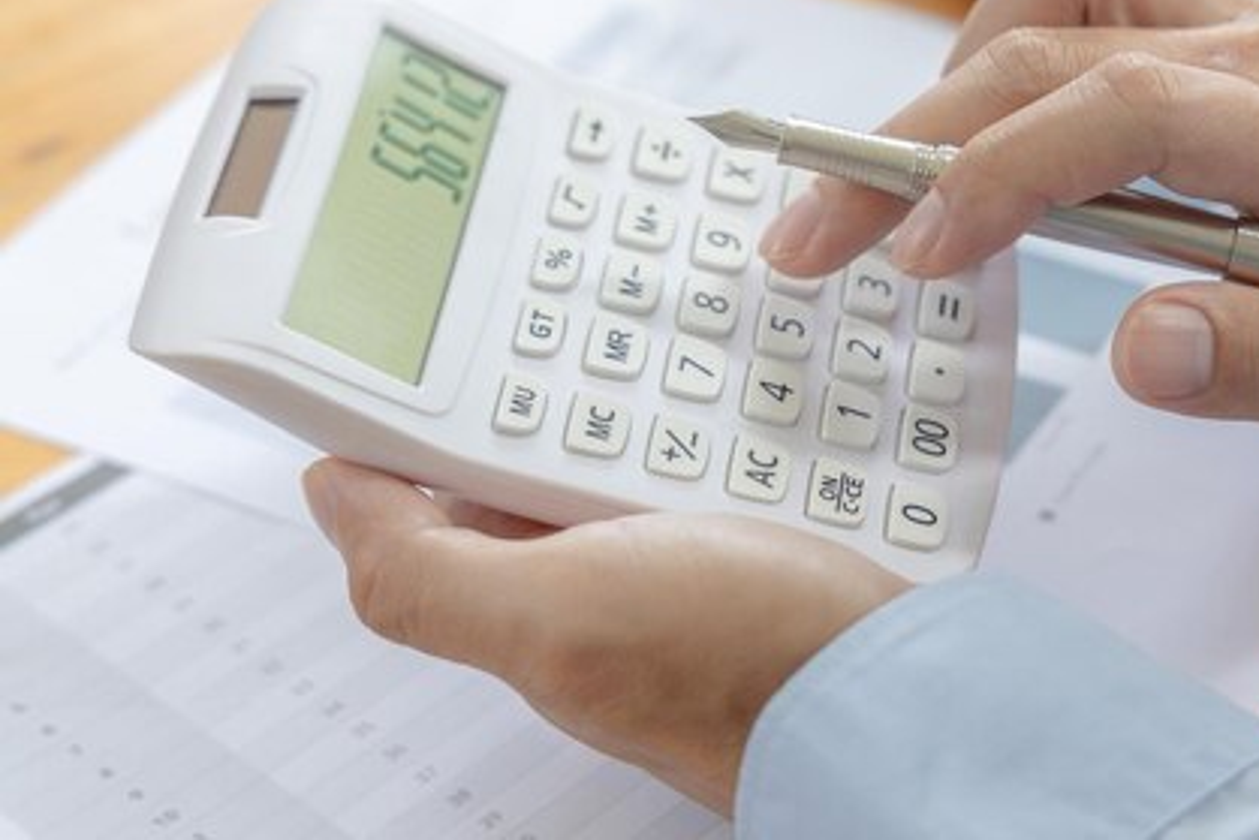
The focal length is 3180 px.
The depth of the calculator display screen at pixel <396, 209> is 50 cm.
